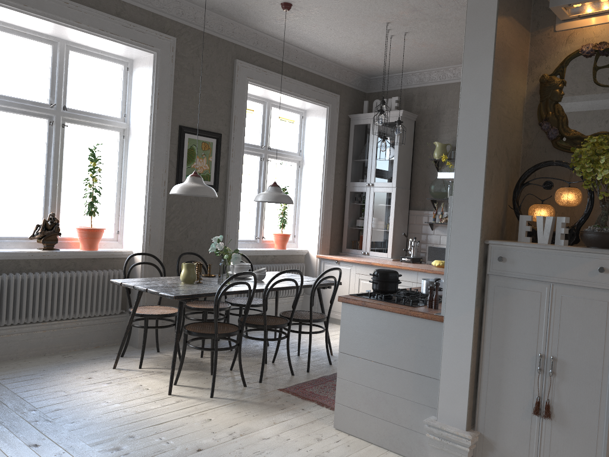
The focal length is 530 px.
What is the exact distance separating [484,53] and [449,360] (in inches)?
64.0

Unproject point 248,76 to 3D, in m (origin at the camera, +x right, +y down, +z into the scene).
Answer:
(-0.87, -1.67, 5.78)

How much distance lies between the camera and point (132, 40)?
15.5 feet

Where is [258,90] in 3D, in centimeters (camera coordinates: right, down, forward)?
(-80, -160, 610)

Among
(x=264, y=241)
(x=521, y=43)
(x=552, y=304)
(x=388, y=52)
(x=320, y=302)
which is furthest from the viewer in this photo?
(x=264, y=241)

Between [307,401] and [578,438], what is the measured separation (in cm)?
195

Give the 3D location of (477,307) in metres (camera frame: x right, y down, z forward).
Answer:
(0.78, 0.41, 2.74)

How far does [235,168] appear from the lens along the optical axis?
18.8 ft

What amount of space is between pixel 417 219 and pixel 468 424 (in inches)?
168

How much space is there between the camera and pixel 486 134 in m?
2.72

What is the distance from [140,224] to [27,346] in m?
1.39

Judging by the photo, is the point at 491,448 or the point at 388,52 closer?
the point at 491,448

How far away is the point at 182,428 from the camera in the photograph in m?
3.24

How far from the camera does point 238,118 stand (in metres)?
5.72

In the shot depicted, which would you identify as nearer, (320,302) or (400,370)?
(400,370)

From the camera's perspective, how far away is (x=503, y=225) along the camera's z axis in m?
2.93

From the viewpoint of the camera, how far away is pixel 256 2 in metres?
4.90

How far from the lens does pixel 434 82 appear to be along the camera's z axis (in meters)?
6.78

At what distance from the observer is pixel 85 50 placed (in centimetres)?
484

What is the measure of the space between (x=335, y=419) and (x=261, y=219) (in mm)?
3604

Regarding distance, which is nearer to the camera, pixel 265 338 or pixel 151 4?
pixel 265 338

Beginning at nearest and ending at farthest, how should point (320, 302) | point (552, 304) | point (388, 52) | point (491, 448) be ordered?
point (552, 304) → point (491, 448) → point (320, 302) → point (388, 52)

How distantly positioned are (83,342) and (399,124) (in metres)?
3.70
